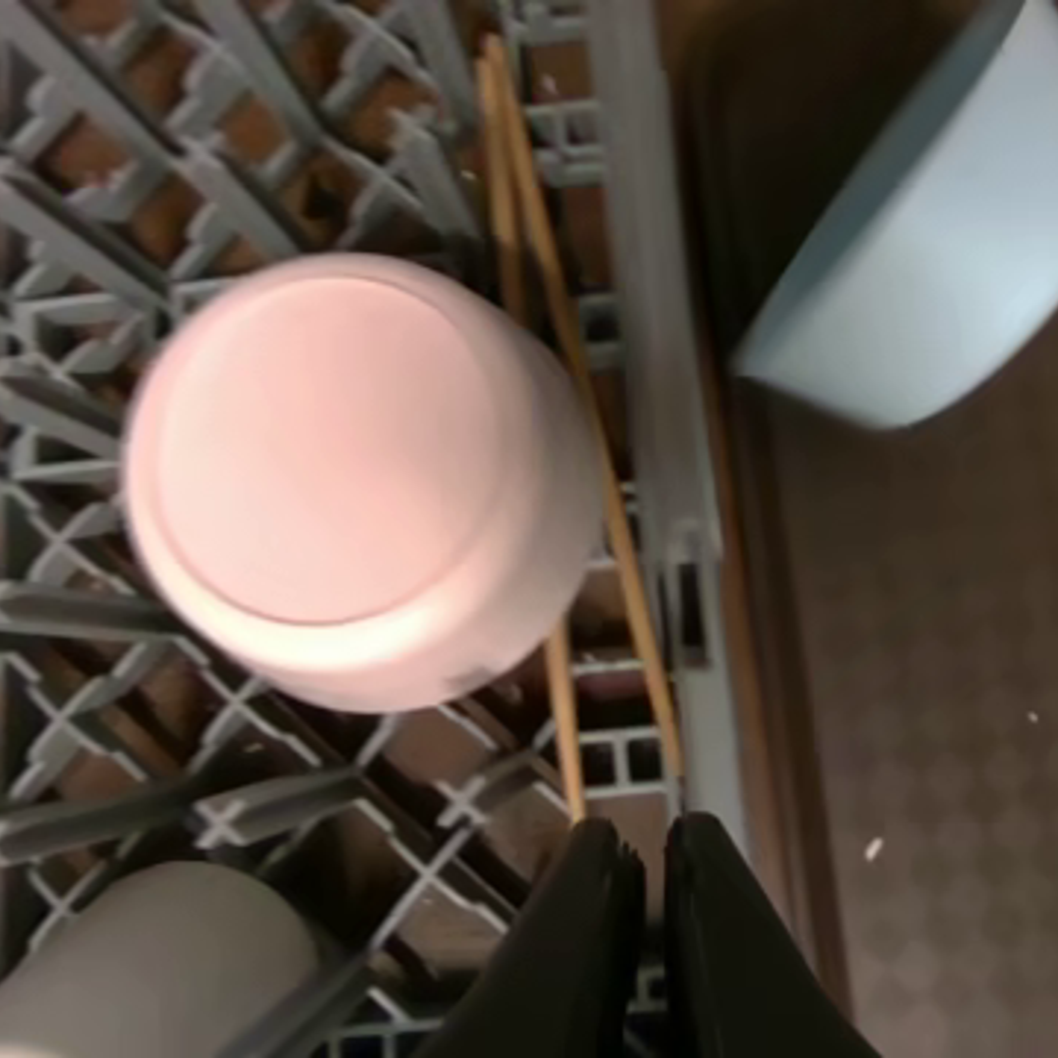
**would the upturned white bowl at (360, 468) be more than 30 cm across
A) Yes
B) No**
B)

**Find the distance between the upturned white bowl at (360, 468) and the white cup at (127, 965).
A) 60.5 cm
B) 28.0 cm
C) 13.0 cm**
C)

**What's the range from the camera to the upturned white bowl at (360, 468)?
A) 39.2 cm
B) 20.5 cm
C) 75.1 cm**
B)

**How far off is the white cup at (127, 965) from whoever took this picture?
A) 32.4 cm
B) 22.0 cm
C) 47.8 cm
D) 14.9 cm**
B)

